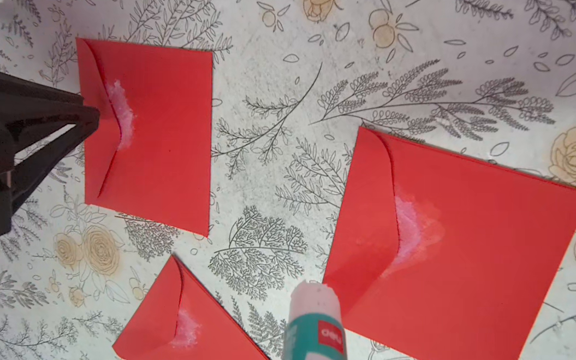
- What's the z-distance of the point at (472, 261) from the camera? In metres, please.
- Estimated at 0.179 metres.
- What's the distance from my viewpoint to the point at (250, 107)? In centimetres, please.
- It's roughly 21.9 centimetres from the lens.
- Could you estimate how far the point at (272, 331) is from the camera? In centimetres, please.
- The camera is 24.2 centimetres from the point at (272, 331).
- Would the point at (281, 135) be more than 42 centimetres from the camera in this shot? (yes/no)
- no
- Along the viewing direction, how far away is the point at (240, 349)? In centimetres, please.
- Depth: 25.5 centimetres.
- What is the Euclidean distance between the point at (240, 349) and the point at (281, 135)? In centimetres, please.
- Roughly 14.4 centimetres in a straight line.
